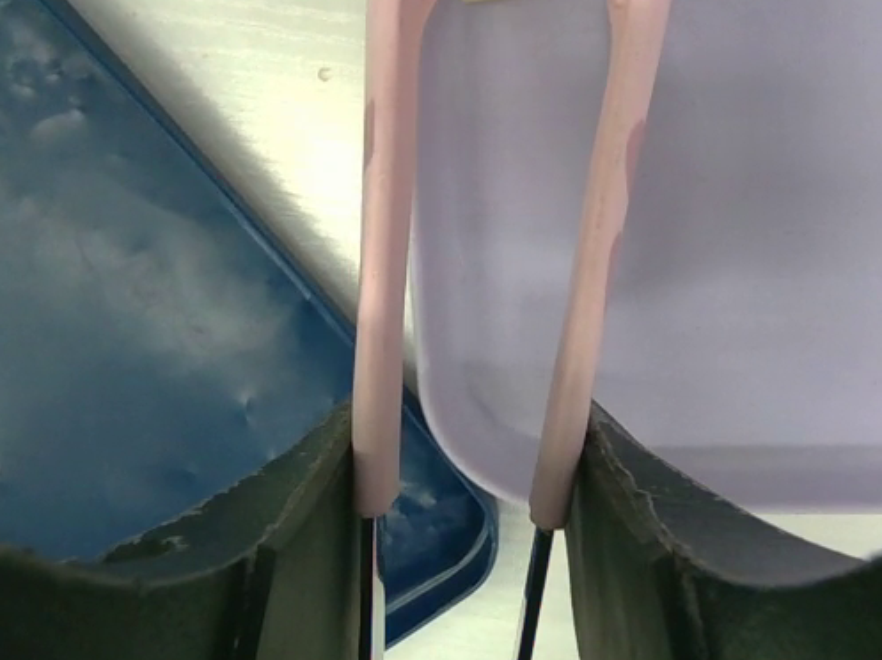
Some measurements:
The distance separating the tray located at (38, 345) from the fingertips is 10.6 cm.
